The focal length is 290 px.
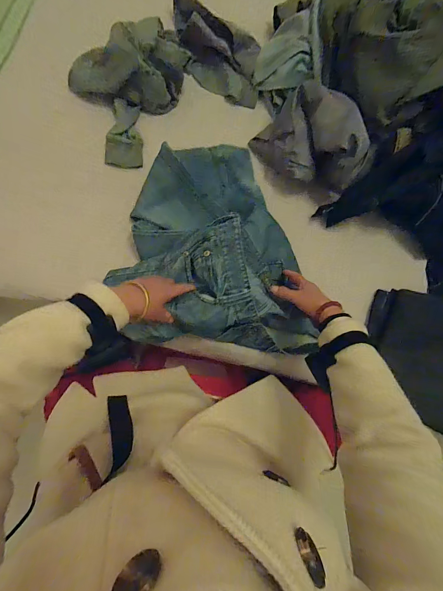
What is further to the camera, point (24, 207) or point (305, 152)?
point (24, 207)

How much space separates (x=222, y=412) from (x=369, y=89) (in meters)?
0.639

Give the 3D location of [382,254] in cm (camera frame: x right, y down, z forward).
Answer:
(36.4, -9.3, 64.7)

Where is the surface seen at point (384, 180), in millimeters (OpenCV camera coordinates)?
(336, -237, 593)

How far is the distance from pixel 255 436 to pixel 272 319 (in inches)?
8.52

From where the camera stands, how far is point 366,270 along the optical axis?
2.173ft

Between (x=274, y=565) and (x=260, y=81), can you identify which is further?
(x=260, y=81)

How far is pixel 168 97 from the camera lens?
0.631 m

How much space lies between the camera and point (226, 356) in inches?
24.96

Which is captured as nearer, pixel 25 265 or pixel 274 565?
pixel 274 565

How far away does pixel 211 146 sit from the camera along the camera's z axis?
666 mm

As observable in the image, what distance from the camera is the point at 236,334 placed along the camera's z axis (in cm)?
58.8

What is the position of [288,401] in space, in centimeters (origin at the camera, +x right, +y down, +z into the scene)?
(13.3, 20.9, 56.8)

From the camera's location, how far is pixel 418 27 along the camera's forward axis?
48.1 centimetres

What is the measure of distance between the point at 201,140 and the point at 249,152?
116 mm

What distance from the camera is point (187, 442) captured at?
0.419 metres

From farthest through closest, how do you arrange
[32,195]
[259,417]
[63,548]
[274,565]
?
[32,195]
[259,417]
[63,548]
[274,565]

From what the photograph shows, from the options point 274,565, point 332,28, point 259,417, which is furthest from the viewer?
point 332,28

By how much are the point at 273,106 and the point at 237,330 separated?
53.8 cm

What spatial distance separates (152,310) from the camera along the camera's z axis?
17.73 inches

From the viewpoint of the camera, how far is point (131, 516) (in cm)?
18.6

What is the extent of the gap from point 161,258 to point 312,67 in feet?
1.658

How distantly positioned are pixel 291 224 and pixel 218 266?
25.7 cm
